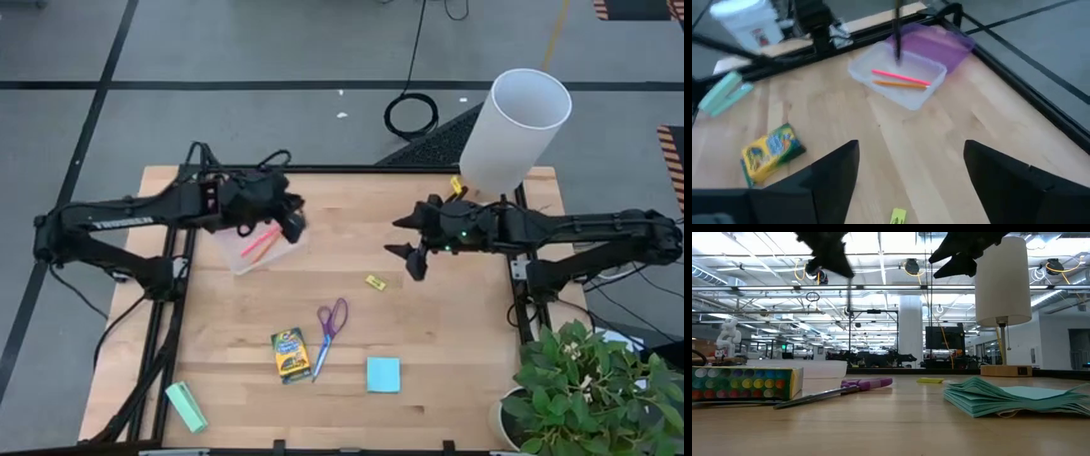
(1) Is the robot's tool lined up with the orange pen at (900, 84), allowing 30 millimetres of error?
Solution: no
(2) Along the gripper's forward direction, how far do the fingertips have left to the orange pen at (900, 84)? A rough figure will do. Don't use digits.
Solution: three hundred seventy-two millimetres
